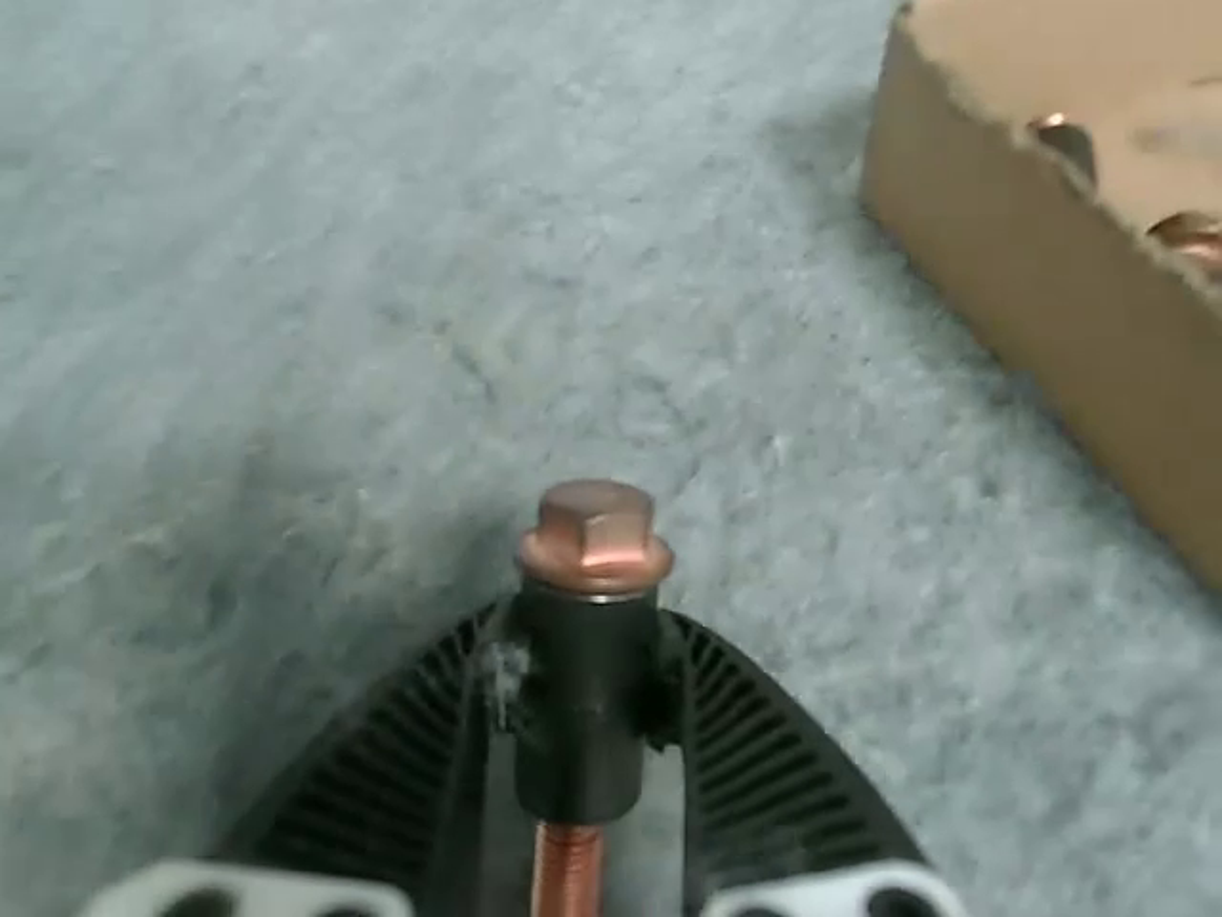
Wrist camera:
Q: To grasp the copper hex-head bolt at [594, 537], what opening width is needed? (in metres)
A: 0.017 metres
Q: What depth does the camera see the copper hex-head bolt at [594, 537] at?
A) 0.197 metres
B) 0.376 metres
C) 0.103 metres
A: C
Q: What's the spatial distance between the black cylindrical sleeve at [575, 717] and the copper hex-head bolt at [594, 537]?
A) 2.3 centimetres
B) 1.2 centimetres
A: A
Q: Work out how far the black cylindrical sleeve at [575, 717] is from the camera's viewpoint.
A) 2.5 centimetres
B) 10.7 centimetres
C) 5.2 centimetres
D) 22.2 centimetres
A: B
